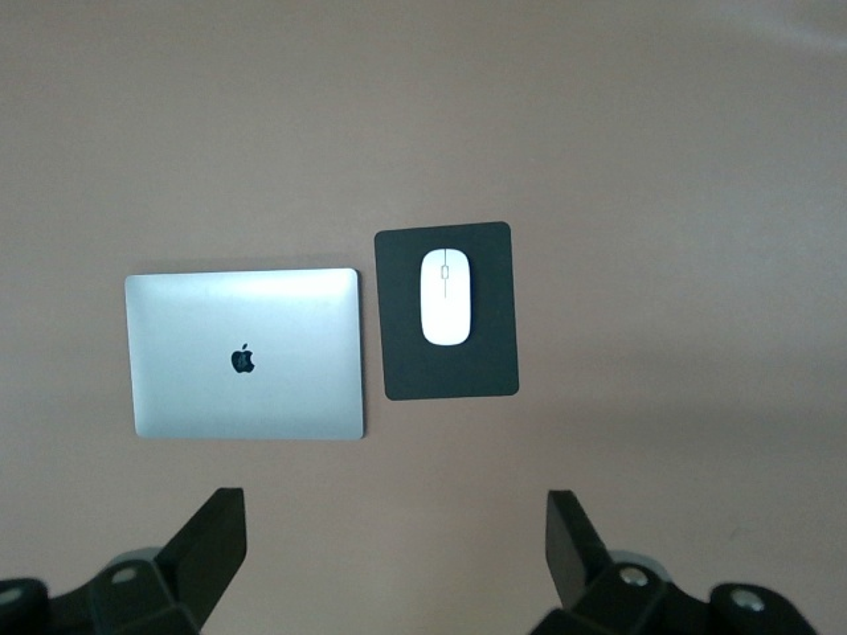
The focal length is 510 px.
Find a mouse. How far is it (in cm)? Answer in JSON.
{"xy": [445, 267], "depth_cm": 60.3}
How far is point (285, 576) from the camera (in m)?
0.67
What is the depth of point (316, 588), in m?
0.66
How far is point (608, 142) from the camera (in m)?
0.59
